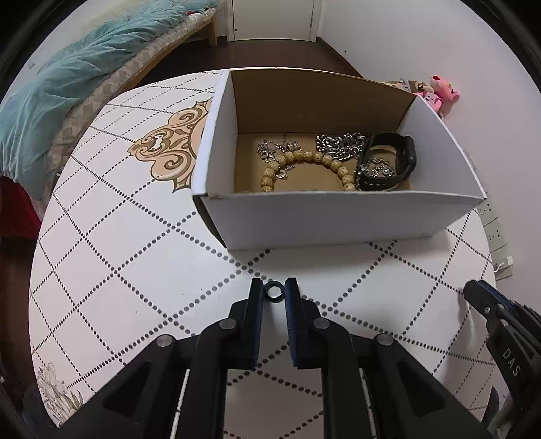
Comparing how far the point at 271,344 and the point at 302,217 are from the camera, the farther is the point at 271,344.
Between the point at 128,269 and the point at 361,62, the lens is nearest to the point at 128,269.
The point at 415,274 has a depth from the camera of 14 centimeters.
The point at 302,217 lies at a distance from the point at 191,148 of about 14 centimeters.
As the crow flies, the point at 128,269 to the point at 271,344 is 12 centimeters.
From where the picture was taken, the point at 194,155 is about 18 centimeters away.
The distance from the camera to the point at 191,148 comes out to 18 centimeters.
